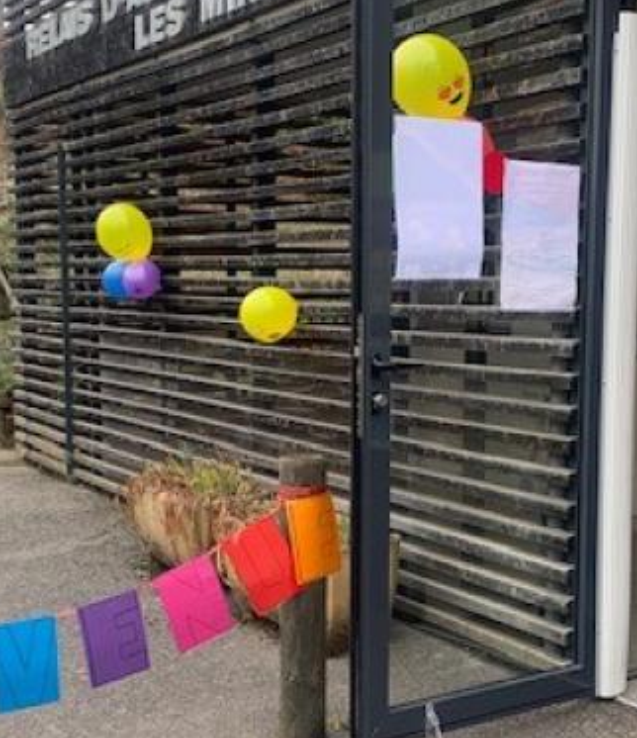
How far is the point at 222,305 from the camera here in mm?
6686

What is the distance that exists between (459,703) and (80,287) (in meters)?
5.40

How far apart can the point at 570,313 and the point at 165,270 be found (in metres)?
3.71

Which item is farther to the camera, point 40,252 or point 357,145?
point 40,252

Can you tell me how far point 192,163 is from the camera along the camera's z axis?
6862 millimetres

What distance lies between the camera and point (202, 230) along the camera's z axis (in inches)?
272

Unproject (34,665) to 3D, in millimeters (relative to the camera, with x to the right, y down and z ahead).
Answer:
(-779, 815, 3403)

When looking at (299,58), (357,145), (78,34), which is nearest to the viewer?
(357,145)

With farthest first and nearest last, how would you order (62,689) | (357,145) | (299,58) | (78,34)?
(78,34)
(299,58)
(62,689)
(357,145)

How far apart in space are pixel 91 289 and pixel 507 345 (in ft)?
15.3

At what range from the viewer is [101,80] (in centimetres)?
803

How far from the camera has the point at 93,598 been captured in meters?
5.72

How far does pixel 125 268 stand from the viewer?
23.9 feet

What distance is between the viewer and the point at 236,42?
632 centimetres

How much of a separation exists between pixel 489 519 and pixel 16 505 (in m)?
4.44

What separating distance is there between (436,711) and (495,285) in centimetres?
135

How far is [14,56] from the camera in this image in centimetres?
958

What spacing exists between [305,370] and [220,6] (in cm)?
203

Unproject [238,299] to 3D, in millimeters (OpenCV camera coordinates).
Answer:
(-416, -358, 6538)

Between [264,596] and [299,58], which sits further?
[299,58]

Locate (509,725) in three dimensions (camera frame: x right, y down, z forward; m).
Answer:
(0.61, 1.13, 3.87)

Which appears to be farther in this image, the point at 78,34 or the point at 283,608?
the point at 78,34

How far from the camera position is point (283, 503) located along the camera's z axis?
12.4 feet
